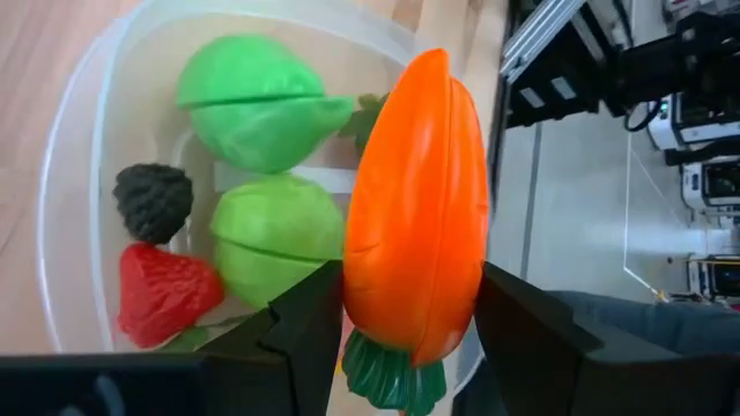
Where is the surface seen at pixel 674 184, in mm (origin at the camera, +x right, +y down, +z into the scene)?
(3153, -290, 3872)

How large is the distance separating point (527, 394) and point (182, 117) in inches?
6.40

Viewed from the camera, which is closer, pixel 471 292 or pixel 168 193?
pixel 471 292

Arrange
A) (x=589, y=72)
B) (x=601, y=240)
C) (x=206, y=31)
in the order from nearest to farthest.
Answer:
1. (x=206, y=31)
2. (x=589, y=72)
3. (x=601, y=240)

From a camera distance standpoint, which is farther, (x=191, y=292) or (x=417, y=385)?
(x=191, y=292)

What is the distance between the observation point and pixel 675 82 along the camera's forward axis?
43.9cm

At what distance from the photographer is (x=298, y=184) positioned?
0.459 feet

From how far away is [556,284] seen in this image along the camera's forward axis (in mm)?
2229

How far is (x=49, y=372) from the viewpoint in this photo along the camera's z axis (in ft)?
0.11

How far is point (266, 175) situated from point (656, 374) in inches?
4.86

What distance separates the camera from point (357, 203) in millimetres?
95

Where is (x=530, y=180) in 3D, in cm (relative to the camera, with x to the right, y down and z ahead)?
(88.8, -17.6, 211.2)

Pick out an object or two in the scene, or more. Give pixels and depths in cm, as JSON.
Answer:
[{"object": "orange carrot", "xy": [413, 198], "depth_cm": 8.6}, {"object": "dark knobbly berry", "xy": [153, 199], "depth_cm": 12.1}, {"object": "tupperware", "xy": [86, 138], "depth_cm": 13.9}, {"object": "red strawberry", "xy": [162, 292], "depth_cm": 11.8}]

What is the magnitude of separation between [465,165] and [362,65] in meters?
0.18

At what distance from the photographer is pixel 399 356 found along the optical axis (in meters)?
0.10

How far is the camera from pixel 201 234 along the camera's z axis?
161 mm

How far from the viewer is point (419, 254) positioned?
0.09 m

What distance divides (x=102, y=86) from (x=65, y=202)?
47 mm
